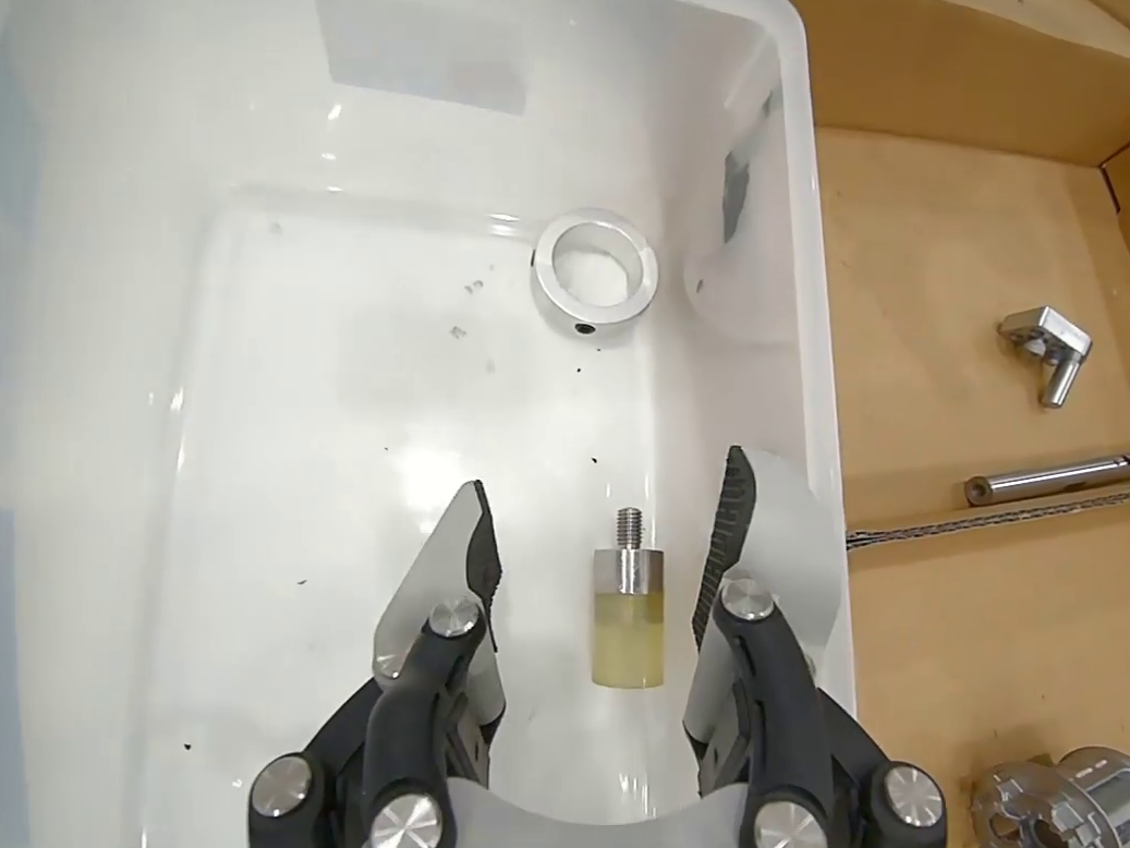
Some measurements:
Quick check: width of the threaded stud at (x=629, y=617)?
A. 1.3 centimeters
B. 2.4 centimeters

B

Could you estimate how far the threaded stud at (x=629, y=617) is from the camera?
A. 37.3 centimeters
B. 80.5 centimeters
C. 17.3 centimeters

C

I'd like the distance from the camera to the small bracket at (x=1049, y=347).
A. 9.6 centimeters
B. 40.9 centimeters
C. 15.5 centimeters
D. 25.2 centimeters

D

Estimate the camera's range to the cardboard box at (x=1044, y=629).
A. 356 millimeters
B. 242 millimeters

B

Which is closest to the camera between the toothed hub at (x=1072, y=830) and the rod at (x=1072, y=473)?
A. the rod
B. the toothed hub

B

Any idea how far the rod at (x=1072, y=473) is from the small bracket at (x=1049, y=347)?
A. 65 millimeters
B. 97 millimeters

A

